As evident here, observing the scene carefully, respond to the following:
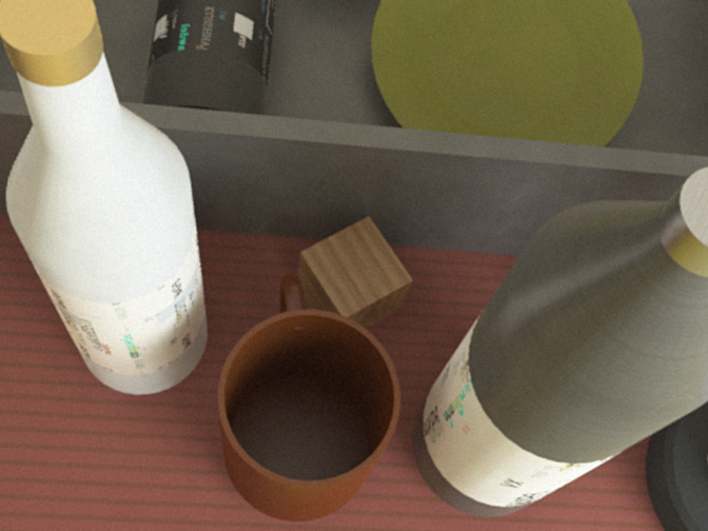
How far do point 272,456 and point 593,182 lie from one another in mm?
241

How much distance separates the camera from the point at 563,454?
0.386 metres

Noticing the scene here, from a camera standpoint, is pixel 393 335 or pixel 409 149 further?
pixel 393 335

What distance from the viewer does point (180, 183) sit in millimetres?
389

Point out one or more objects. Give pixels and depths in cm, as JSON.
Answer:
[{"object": "plate", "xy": [509, 66], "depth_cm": 65.1}, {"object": "mug", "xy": [305, 409], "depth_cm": 55.0}, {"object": "block", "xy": [354, 275], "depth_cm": 54.0}, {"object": "bottle", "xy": [102, 204], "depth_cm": 35.6}]

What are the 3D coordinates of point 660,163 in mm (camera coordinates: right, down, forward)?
(168, -56, 507)

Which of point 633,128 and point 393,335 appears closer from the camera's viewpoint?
point 393,335

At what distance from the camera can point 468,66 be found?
650 mm

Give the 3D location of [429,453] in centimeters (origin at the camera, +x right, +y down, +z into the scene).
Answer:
(4.2, 10.4, 51.2)

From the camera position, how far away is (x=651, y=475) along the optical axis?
1.797ft

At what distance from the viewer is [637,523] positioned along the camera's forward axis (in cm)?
54.8

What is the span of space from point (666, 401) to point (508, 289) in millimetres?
70

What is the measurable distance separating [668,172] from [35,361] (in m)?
0.379

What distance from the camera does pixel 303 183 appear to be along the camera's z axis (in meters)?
0.532

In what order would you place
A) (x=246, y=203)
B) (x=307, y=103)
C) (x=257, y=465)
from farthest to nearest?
(x=307, y=103)
(x=246, y=203)
(x=257, y=465)

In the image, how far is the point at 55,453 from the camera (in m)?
0.529

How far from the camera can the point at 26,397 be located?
1.770 ft

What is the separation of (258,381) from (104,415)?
9.2cm
